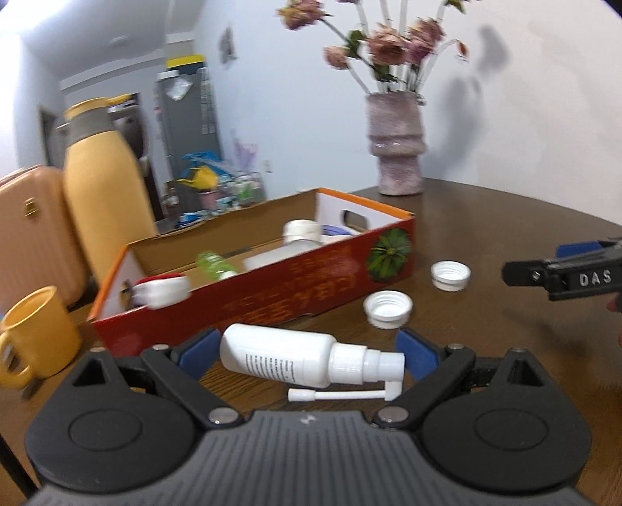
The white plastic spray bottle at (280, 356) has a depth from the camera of 13.2 centimetres.
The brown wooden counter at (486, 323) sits 22.2 centimetres from the camera.
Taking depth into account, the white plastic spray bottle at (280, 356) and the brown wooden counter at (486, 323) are 19.5 centimetres apart.
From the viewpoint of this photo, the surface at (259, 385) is 20.7 centimetres away.
